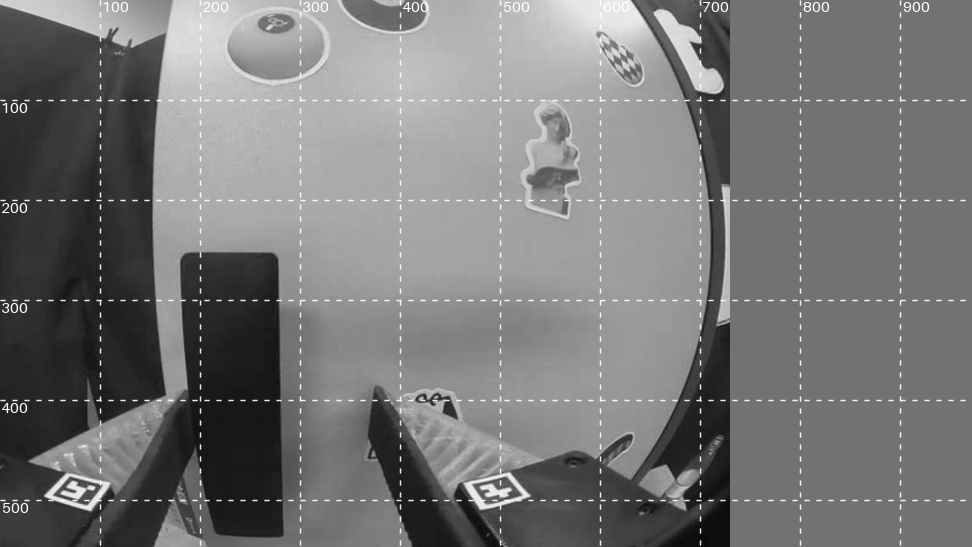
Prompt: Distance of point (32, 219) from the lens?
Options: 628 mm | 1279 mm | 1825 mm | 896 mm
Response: 628 mm

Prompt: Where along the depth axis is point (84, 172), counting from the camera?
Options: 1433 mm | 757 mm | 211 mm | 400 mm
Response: 757 mm

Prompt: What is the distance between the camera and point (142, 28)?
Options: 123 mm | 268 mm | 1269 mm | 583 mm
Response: 1269 mm

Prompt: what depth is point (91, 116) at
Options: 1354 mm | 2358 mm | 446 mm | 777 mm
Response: 777 mm

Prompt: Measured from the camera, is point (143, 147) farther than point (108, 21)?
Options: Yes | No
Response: No

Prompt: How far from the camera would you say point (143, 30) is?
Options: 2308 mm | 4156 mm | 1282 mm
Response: 1282 mm

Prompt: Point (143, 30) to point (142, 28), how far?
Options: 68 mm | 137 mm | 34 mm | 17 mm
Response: 17 mm

